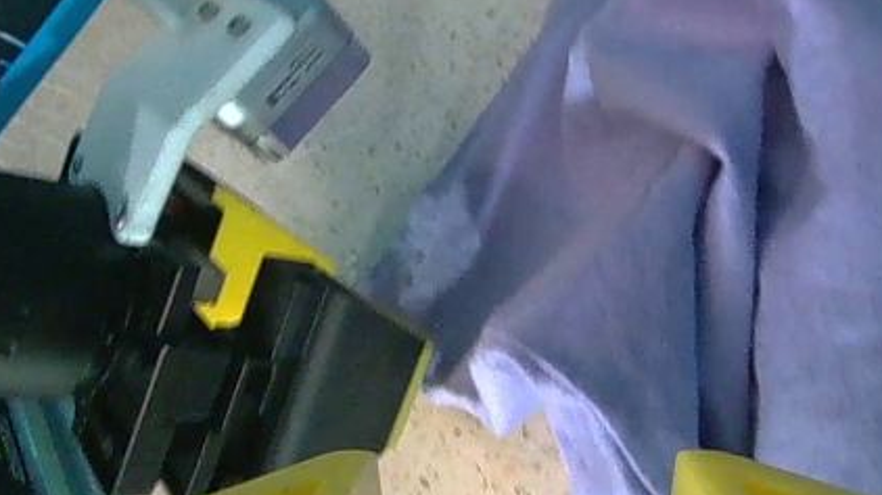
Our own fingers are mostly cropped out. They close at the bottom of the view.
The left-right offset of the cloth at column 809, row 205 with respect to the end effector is 5 centimetres to the right.
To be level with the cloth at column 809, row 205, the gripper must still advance 6 centimetres.
